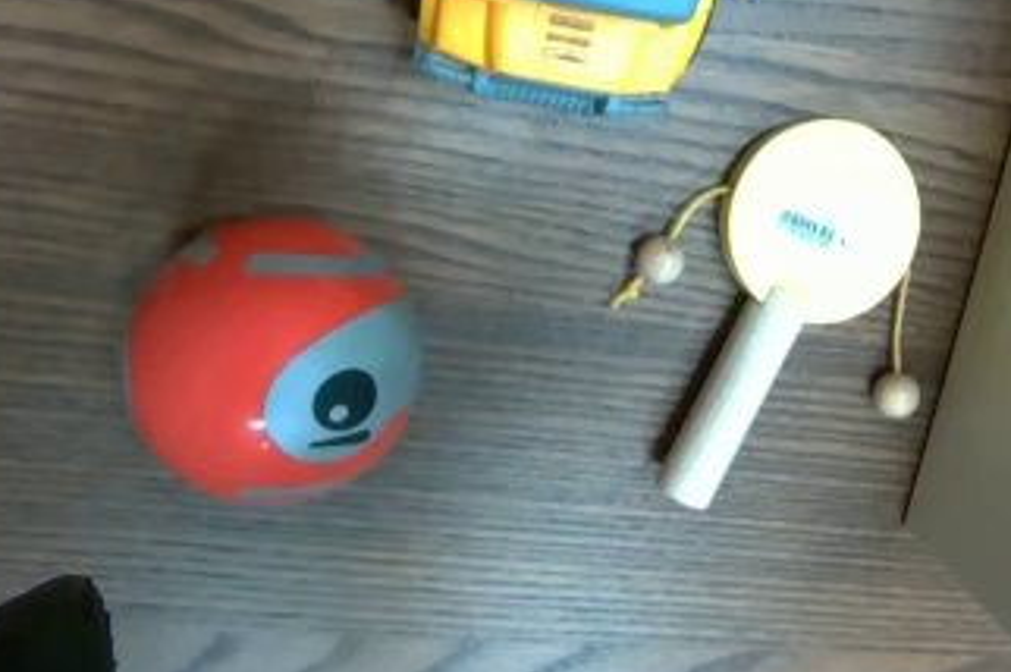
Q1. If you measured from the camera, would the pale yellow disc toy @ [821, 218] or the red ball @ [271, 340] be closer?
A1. I'd say the red ball.

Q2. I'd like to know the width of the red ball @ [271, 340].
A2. 53 mm wide.

